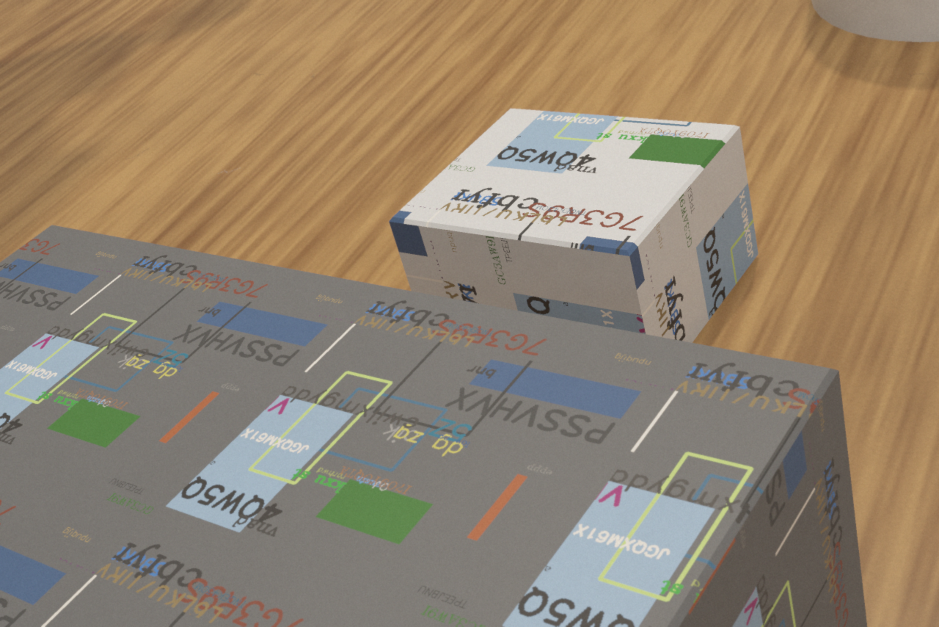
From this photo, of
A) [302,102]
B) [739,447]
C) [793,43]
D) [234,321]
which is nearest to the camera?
[739,447]

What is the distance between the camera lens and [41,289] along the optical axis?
24.9 cm

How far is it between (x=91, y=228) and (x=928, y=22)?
0.259 meters

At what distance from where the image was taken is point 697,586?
0.150m

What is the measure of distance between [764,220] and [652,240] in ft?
0.219

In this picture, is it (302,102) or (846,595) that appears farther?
(302,102)

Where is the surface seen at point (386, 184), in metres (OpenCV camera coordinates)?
(-0.025, -0.038, 0.389)

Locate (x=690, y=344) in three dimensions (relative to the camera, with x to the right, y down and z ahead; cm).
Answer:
(3.1, 0.4, 18.7)

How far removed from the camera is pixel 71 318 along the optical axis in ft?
0.778

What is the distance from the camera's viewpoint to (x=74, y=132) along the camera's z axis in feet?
1.585

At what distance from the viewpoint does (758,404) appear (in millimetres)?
173

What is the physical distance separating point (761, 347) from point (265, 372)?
122mm

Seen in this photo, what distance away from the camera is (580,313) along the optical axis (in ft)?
0.914

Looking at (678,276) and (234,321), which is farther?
(678,276)

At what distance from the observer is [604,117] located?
310 mm

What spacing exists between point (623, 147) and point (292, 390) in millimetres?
123

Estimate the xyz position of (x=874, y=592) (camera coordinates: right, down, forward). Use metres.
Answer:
(0.068, 0.047, 0.223)

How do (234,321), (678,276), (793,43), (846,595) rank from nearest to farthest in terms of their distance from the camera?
(846,595) → (234,321) → (678,276) → (793,43)

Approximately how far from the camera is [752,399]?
174 mm

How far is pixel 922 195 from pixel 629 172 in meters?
0.080

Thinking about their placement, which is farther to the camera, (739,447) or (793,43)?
(793,43)

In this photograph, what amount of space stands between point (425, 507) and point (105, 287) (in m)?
0.099

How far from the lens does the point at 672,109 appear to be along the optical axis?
383mm
